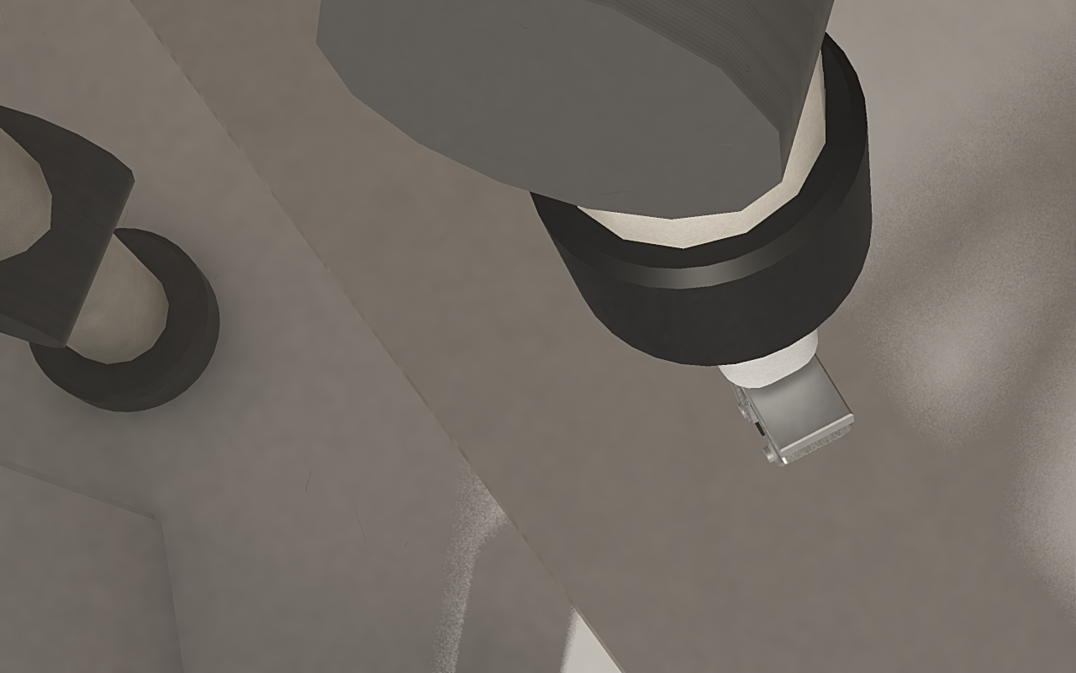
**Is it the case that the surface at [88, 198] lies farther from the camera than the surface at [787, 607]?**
no

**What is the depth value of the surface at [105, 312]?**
60.0cm

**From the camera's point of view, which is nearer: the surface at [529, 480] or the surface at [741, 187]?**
the surface at [741, 187]

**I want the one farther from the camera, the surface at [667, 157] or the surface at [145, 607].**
the surface at [145, 607]

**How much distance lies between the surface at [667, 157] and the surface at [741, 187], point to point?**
1.3cm

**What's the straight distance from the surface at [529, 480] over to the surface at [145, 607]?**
80.9cm

